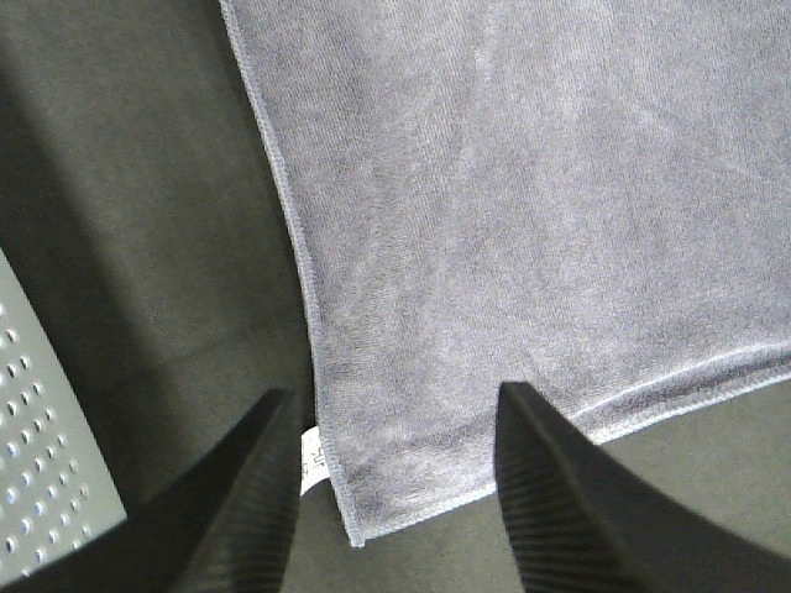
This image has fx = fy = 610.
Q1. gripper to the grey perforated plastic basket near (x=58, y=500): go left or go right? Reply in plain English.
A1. Left, as far as I can tell.

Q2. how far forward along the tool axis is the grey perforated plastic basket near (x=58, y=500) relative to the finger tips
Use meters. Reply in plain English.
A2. Approximately 0.068 metres.

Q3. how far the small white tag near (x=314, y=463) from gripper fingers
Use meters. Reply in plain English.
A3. About 0.158 metres from the small white tag near (x=314, y=463).

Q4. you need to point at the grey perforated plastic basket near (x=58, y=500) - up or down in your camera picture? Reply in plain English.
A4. Go down to aim at the grey perforated plastic basket near (x=58, y=500).

